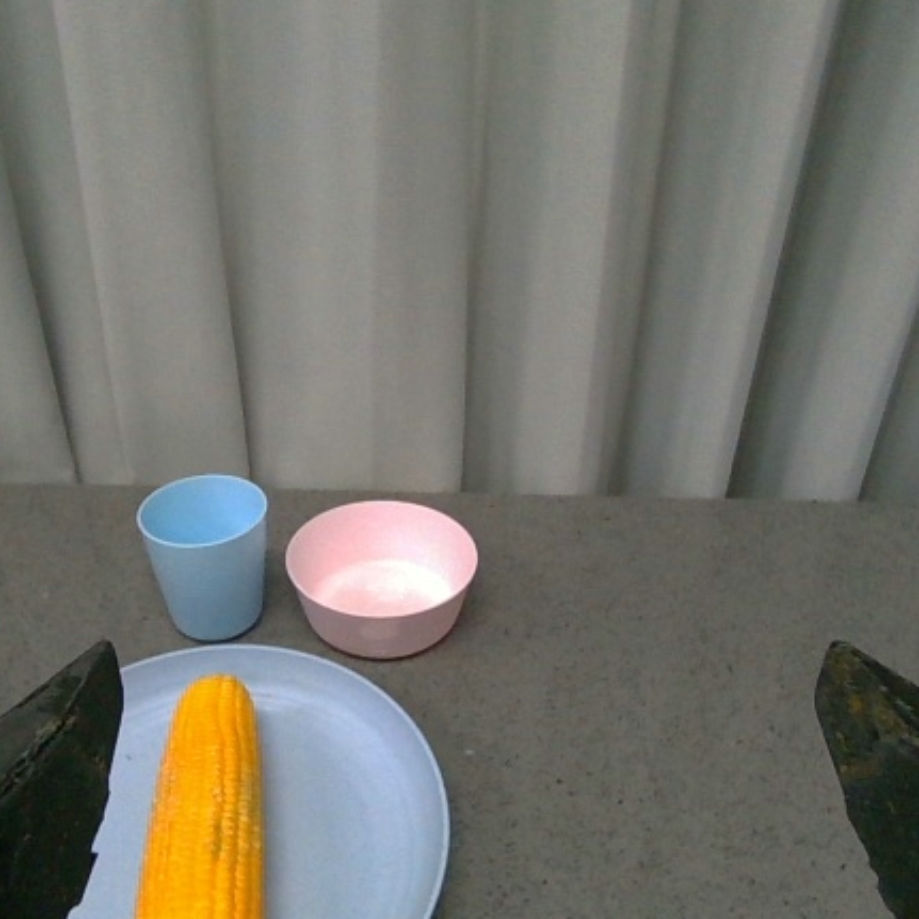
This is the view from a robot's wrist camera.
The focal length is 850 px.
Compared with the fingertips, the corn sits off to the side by 3.1 in left.
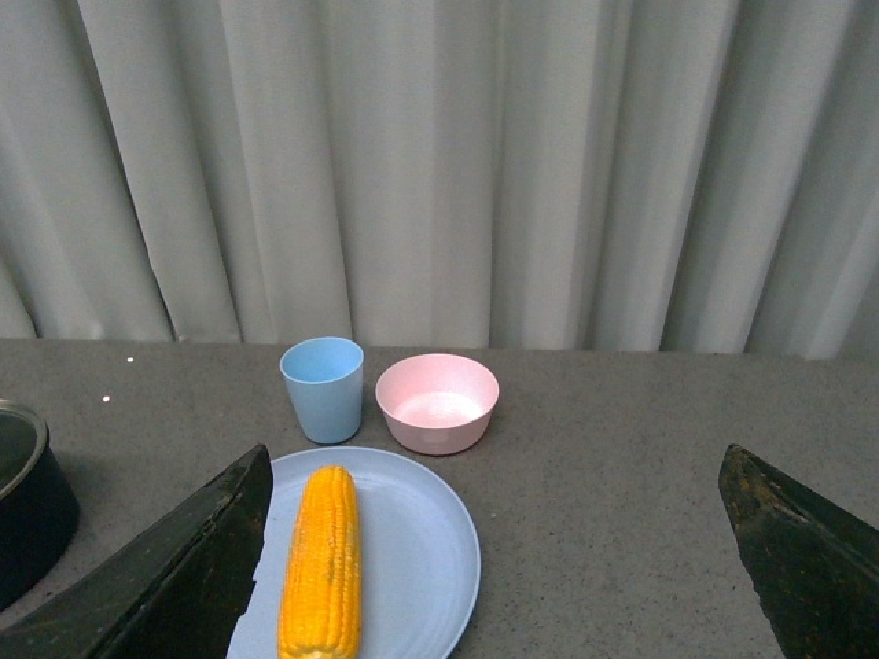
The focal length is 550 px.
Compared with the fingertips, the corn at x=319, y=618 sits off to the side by 3.1 in left.
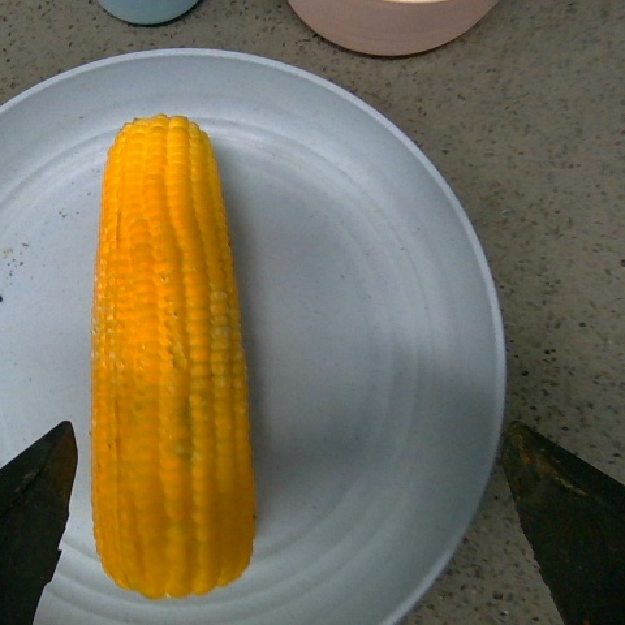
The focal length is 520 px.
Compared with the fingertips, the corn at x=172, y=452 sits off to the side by 1.0 in left.
